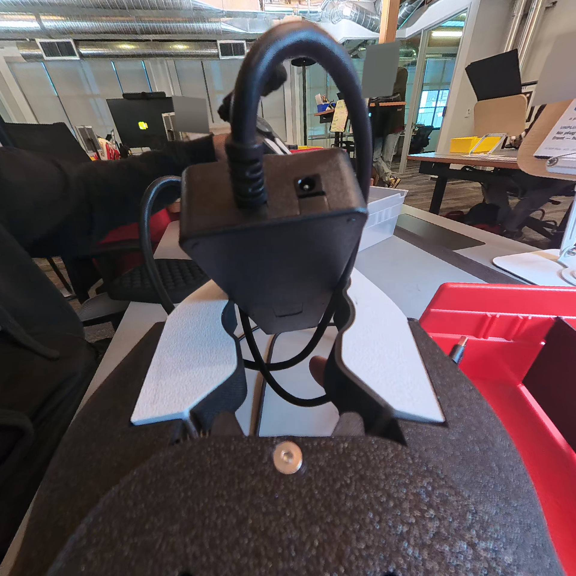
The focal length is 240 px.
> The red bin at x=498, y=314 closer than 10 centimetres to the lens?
No
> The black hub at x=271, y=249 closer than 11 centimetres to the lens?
Yes
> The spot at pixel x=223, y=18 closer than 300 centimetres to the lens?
No
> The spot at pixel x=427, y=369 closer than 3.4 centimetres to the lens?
No
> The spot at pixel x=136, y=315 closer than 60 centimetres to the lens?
Yes
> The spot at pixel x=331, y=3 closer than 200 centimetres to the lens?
No
